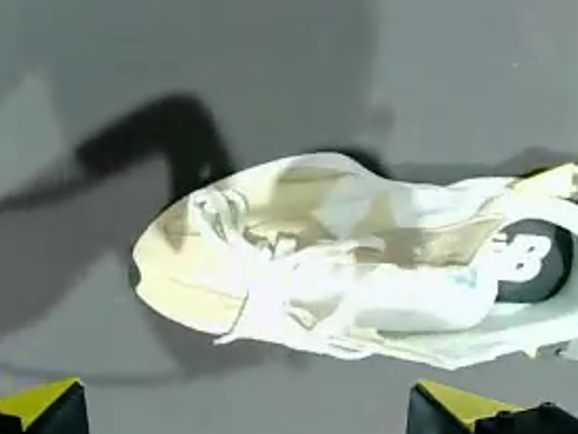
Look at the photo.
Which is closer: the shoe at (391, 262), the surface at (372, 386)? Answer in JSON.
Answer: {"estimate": "shoe at (391, 262)"}
